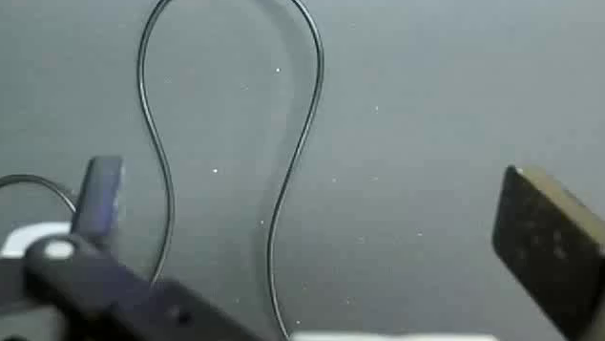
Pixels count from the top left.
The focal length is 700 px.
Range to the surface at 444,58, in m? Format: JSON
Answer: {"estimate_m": 0.600}
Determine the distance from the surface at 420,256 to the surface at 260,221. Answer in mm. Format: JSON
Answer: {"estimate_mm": 140}
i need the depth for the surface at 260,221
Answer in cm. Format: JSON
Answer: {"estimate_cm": 60.3}
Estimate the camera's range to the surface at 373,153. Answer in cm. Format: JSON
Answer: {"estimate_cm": 60.7}
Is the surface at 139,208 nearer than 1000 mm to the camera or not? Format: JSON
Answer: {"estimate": true}
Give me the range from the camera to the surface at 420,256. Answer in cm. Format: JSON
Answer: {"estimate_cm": 63.0}
